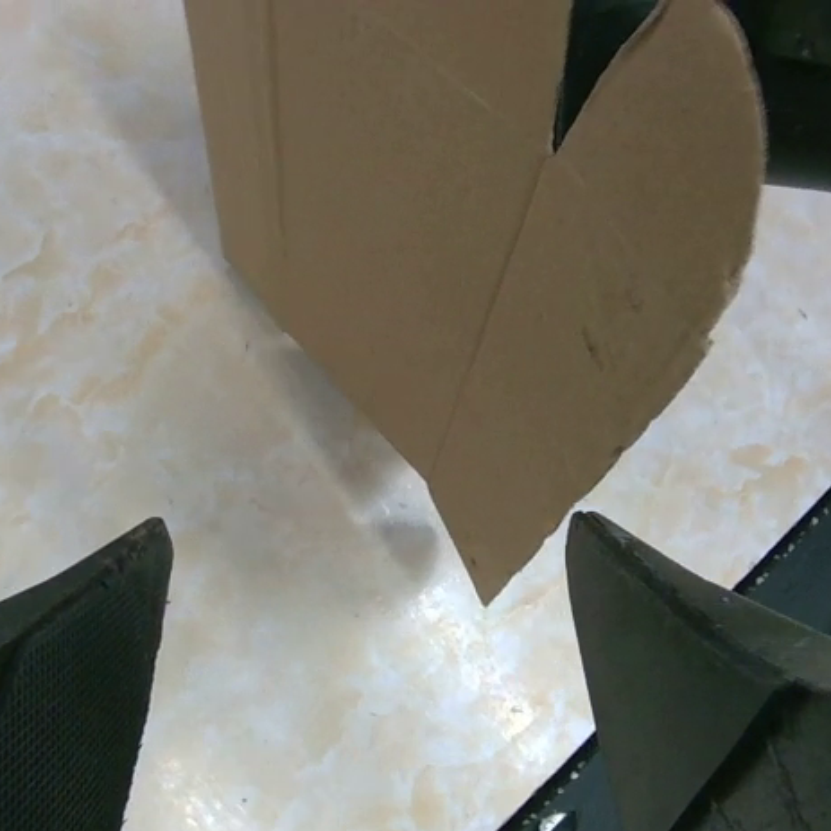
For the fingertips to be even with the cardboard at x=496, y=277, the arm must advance 64mm.
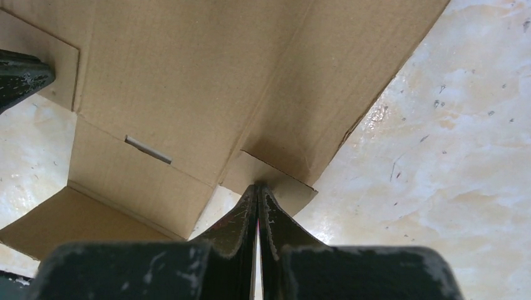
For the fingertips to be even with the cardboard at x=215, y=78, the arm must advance 33mm.
